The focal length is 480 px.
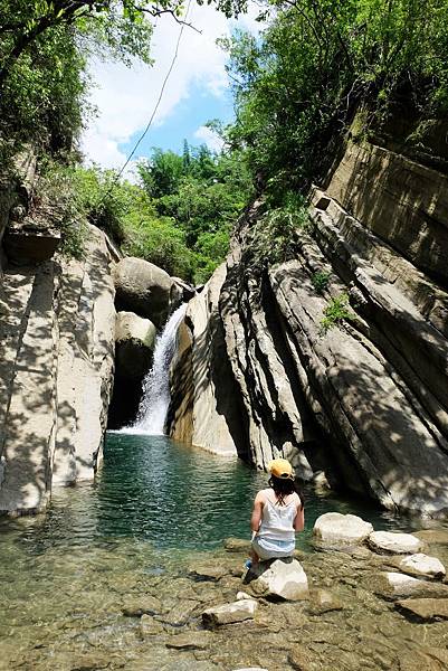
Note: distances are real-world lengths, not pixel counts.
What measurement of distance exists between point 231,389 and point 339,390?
6.99 m

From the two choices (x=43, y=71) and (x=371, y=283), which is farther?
(x=43, y=71)

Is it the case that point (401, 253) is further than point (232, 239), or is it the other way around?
point (232, 239)

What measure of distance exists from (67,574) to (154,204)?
131 feet

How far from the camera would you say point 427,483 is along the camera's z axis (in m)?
7.85

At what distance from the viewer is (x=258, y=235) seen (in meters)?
16.2

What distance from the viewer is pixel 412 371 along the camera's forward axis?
942 centimetres

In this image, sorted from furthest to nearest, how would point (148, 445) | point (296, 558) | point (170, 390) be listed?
point (170, 390), point (148, 445), point (296, 558)

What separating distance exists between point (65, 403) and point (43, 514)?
10.9 feet

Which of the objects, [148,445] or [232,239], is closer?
[148,445]

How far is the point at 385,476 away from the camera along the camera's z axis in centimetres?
817

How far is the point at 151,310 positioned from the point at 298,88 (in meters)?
10.3

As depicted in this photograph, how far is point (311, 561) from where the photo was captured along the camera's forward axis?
233 inches

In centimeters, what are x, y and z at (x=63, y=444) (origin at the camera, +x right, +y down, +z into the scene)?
(-317, 215, 945)

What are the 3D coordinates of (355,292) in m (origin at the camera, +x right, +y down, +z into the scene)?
(3.08, -1.00, 11.20)

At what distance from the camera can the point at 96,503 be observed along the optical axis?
324 inches

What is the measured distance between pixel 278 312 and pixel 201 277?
19129mm

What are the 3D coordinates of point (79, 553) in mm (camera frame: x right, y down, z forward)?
(-1792, 2701, 5965)

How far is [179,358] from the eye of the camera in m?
19.0

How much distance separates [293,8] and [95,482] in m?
17.4

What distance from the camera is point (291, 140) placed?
17.8 meters

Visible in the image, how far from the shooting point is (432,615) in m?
4.48

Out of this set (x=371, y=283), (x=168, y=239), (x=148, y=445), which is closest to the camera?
(x=371, y=283)
